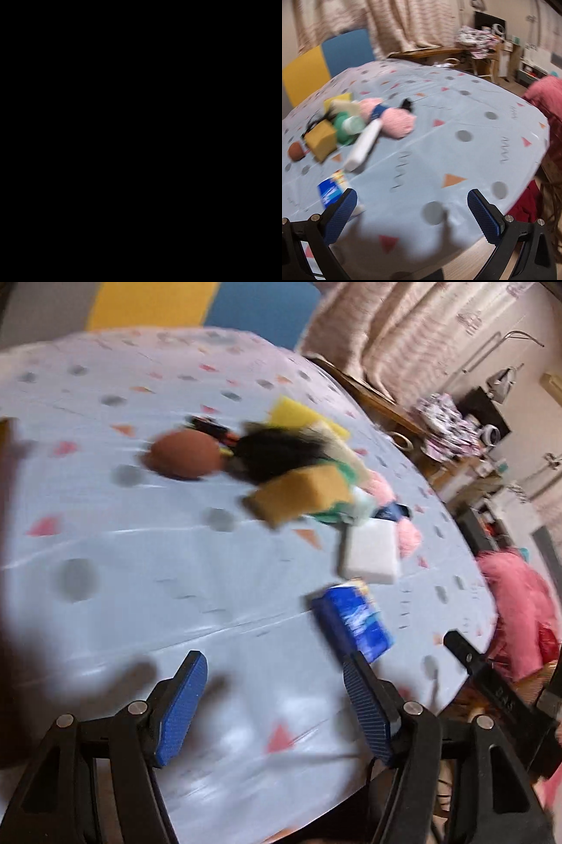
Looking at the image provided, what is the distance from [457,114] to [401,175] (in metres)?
0.185

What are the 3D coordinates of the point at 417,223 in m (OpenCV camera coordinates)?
(-0.004, 0.102, 0.140)

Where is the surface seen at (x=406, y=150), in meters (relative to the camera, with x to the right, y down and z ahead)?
(-0.027, 0.018, 0.228)

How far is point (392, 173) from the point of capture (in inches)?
7.75

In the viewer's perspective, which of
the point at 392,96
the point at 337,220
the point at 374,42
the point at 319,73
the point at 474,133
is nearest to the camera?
the point at 337,220

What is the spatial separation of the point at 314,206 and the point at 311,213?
15mm

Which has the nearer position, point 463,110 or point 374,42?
point 463,110

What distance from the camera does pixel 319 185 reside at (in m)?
0.155

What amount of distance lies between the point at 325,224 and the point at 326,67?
3.518ft

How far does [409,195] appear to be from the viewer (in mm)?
169

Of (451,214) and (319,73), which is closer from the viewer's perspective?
(451,214)

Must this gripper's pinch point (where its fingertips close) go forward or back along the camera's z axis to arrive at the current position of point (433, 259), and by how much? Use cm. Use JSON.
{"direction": "back", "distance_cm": 2.1}

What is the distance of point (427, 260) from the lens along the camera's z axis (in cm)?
10.4

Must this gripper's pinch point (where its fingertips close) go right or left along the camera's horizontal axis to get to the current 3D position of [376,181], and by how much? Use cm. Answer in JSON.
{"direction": "left", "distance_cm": 6.1}

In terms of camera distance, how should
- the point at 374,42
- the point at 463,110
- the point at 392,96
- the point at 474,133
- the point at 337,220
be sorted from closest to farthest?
the point at 337,220, the point at 474,133, the point at 463,110, the point at 392,96, the point at 374,42

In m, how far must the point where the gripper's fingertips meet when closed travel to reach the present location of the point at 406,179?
0.064

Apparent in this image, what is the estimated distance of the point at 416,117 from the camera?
0.963ft

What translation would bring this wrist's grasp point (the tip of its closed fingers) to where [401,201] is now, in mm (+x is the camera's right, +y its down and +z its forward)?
(-18, 36, 38)

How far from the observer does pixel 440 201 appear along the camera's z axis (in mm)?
159

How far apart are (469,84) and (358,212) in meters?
0.474

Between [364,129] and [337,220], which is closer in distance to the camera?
[337,220]

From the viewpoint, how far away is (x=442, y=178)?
18.4cm

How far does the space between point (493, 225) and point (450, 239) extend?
3.55 inches

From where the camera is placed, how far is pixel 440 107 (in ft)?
1.043

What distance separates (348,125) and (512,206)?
0.313 m

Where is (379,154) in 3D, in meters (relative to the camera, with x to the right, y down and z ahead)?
(-0.076, 0.025, 0.230)

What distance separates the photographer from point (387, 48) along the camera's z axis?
995 mm
